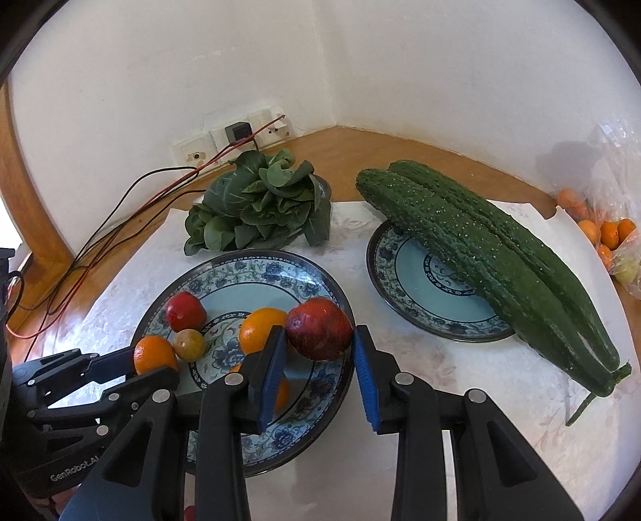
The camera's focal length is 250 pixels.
Width-wise, the red apple at (319, 330) comes in at 0.03 metres.
Measured from the camera, the red apple at (319, 330) is 0.11 metres away.
The fruit plate at (232, 284) has a depth from the camera of 0.20 metres.
Going straight from the red apple at (319, 330) to the blue-patterned plate at (415, 283) covers 0.10 metres.
